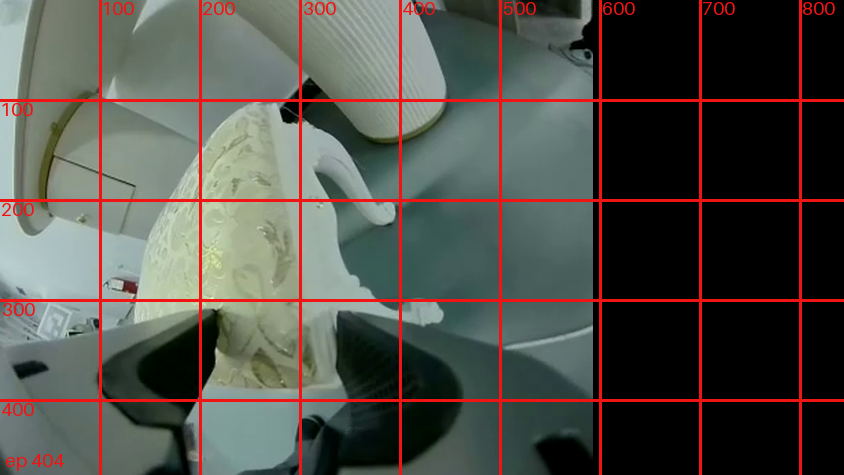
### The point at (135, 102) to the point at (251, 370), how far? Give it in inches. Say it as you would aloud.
forty inches

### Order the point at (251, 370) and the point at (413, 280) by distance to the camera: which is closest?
the point at (251, 370)

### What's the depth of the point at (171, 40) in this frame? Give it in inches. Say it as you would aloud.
eighteen inches

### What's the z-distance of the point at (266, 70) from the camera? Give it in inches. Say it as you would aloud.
twenty-seven inches

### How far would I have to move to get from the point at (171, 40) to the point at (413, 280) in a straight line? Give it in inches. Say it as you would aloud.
forty-one inches

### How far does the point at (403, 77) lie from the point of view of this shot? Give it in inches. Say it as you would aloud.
fourteen inches

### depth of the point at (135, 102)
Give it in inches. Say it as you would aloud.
twenty-four inches

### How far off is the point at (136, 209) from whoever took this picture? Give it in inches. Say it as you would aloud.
nineteen inches

